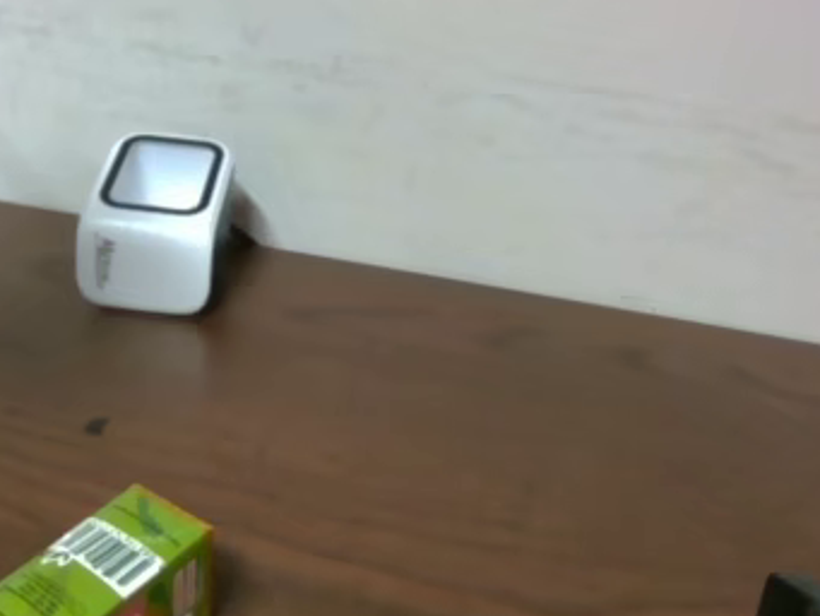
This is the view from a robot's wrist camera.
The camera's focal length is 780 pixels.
depth of the white scanner at pixel <155, 212> 19.0 in
With the gripper opened to 2 in, will the white scanner at pixel <155, 212> fit between the fingers? no
